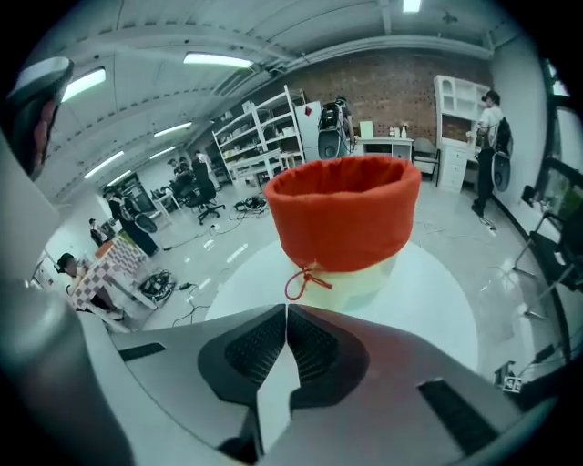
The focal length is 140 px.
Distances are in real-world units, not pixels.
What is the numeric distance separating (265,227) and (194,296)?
1087 millimetres

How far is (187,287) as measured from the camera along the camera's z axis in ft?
3.933

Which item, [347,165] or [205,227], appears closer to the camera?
[347,165]

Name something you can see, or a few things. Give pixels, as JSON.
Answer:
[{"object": "container", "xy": [342, 214]}]

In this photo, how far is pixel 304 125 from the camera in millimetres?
2143

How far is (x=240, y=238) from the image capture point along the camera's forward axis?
165.8 centimetres

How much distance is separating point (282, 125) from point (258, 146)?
2.597 feet

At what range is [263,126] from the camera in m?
2.547

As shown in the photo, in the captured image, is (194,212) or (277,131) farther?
(194,212)

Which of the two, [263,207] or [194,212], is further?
[194,212]

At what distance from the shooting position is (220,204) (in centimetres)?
303.4

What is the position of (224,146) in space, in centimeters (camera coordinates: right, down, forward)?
(-202.1, -285.6, 370.5)

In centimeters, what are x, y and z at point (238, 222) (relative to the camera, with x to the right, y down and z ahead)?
(-75.8, -21.3, 202.0)

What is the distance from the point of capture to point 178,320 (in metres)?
0.896

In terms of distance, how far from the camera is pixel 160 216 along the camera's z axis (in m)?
3.817

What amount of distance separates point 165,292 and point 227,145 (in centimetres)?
434.6

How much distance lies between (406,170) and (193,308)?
1475 millimetres

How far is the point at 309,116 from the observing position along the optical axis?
1.985 metres
